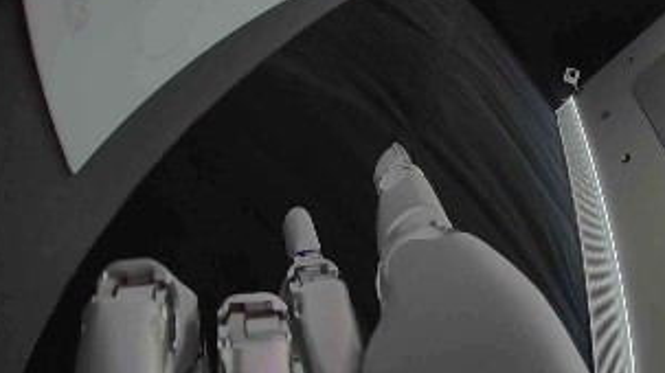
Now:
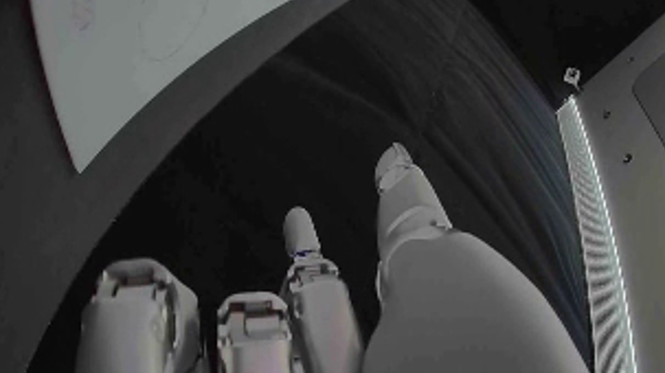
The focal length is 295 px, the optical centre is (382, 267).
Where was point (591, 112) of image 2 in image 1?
[590, 113]
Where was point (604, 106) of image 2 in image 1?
[604, 106]
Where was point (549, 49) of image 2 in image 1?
[549, 48]
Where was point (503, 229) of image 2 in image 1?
[502, 229]
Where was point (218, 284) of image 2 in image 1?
[217, 282]
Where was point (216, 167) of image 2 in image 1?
[213, 167]
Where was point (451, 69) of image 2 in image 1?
[449, 69]
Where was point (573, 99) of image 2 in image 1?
[573, 100]
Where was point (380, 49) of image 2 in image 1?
[379, 48]
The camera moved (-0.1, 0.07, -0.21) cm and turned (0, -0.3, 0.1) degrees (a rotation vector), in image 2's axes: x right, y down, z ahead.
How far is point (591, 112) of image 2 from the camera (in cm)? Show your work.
Match in image 1: (590, 113)
Lens distortion: too large to triangulate
Estimated depth ≈ 231.5 cm
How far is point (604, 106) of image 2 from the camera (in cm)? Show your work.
Match in image 1: (604, 106)
Lens distortion: too large to triangulate
Estimated depth ≈ 217.9 cm
